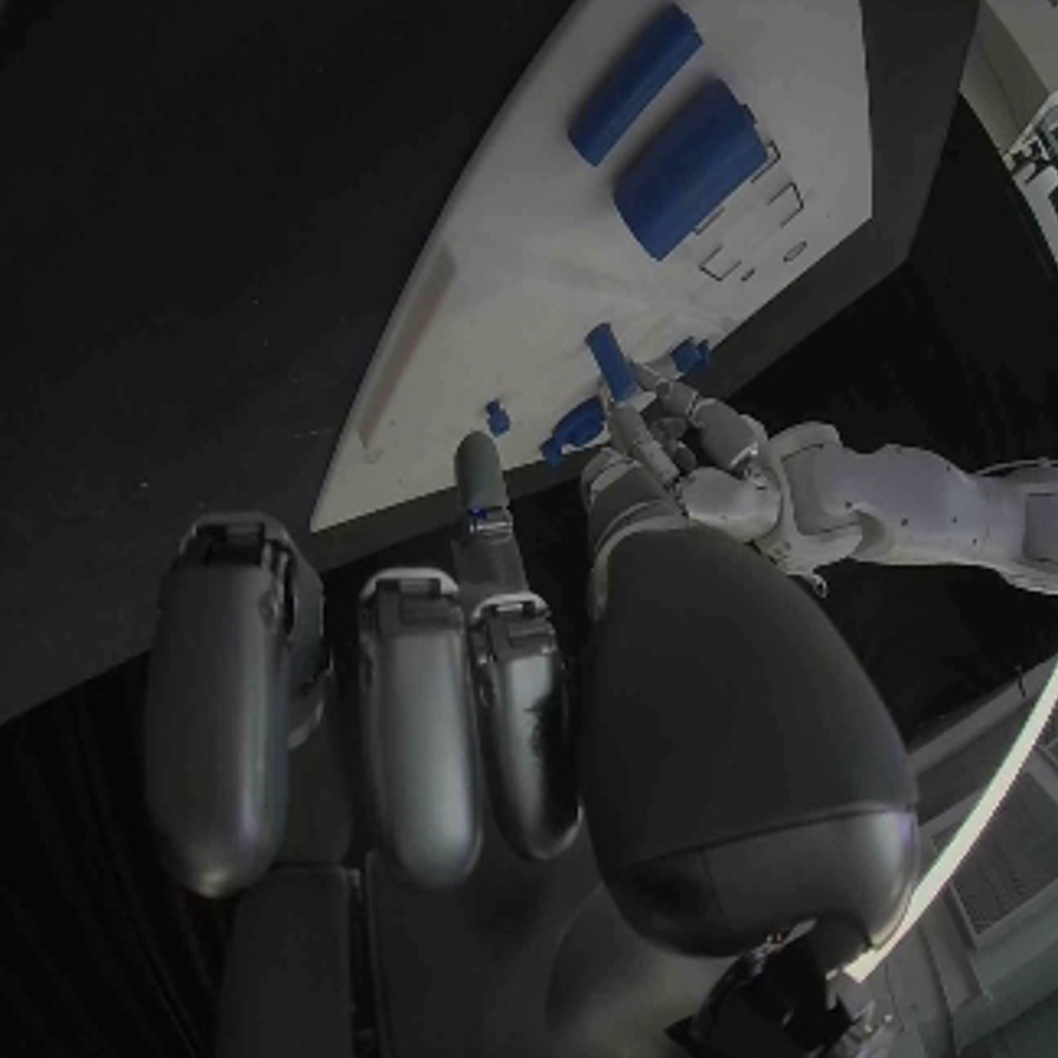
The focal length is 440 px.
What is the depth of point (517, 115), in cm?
10.9
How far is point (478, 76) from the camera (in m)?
0.098
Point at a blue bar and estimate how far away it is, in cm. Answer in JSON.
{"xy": [713, 148], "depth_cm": 13.1}
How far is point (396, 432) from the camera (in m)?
0.208
